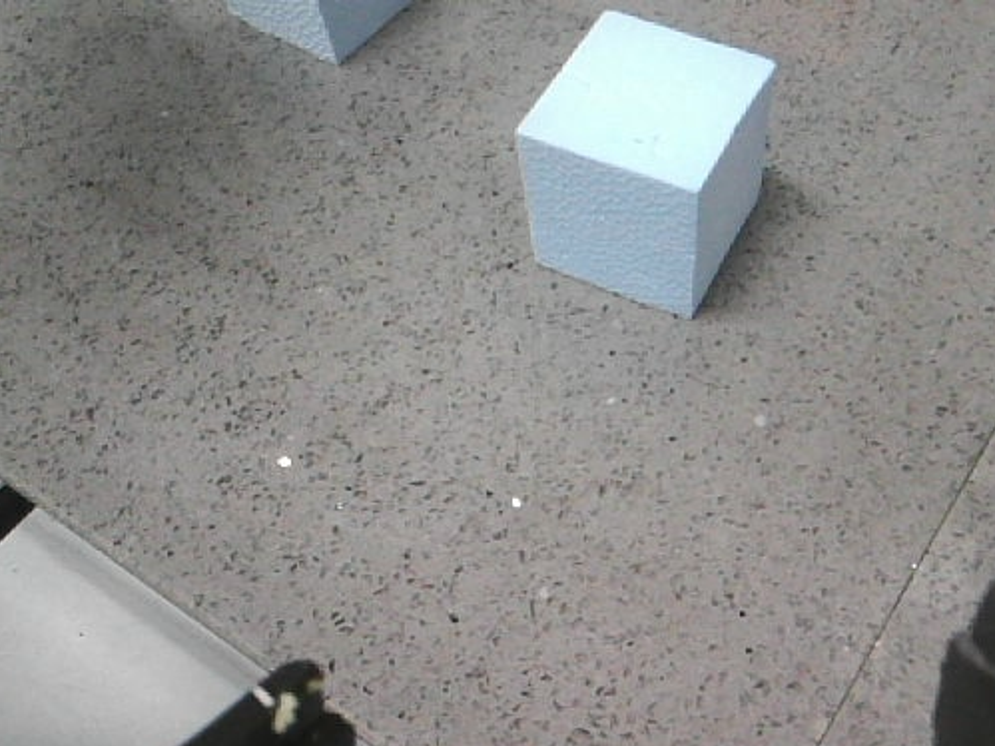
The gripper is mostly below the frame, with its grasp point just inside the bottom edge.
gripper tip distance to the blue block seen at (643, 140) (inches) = 8.2
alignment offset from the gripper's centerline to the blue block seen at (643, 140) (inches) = right: 0.1 / up: 2.2
